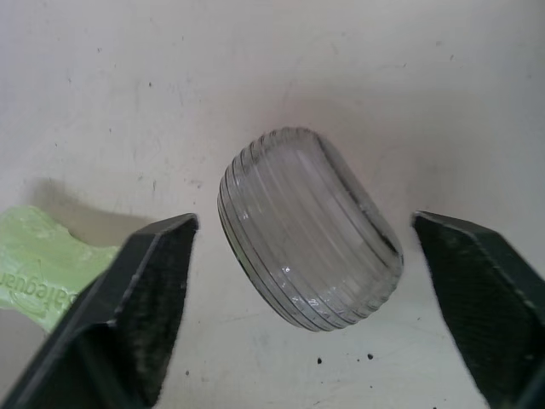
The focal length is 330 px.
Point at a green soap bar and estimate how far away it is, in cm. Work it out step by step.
Pixel: (48, 266)
Edge pixels: (20, 311), (62, 225)
Size in pixels = √((62 − 20)² + (311 − 225)²) = 96 px
True size ≈ 4.9 cm
Depth = focal length × true size / size in pixels = 330 × 4.9 / 96 = 16.8 cm
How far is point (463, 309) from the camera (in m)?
0.075
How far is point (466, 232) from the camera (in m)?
0.075
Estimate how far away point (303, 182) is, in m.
0.088
